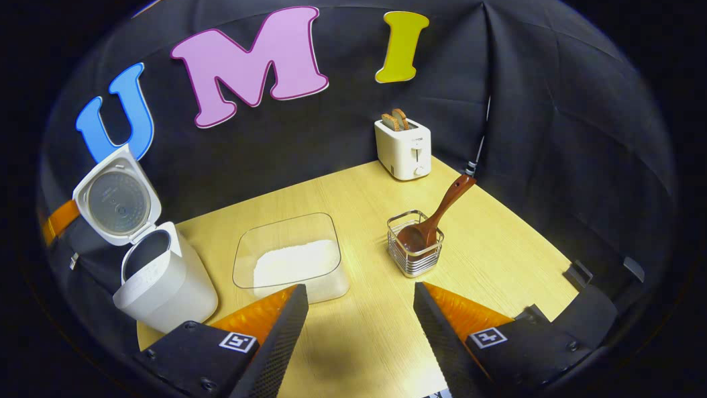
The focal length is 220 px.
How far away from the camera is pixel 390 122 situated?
0.64 meters

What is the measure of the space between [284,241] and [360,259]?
17.4 centimetres

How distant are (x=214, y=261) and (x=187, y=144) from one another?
1.221ft

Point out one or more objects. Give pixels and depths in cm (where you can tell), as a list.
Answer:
- rice cooker (159, 278)
- wooden spoon (441, 211): 32.1 cm
- chopstick holder (416, 253): 32.5 cm
- rice container (290, 260): 43.7 cm
- wooden table (357, 332): 30.8 cm

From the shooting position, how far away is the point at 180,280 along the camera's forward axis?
247mm

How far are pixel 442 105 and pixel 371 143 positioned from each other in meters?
0.31

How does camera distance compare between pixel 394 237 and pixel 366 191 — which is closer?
pixel 394 237

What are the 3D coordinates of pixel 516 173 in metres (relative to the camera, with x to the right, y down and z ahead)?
(0.618, -0.108, 0.644)

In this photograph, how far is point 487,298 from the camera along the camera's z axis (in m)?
0.30

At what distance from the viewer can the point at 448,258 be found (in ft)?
1.32

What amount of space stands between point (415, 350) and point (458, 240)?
0.28 m

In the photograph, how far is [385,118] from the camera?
26.17 inches

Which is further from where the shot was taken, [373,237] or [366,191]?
[366,191]

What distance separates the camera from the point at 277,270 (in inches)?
16.29

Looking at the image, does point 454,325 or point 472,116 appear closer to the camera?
point 454,325

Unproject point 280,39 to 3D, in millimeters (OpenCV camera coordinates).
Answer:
(-165, -408, 338)

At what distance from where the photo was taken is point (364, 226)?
53.3cm

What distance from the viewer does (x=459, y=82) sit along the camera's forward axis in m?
0.60
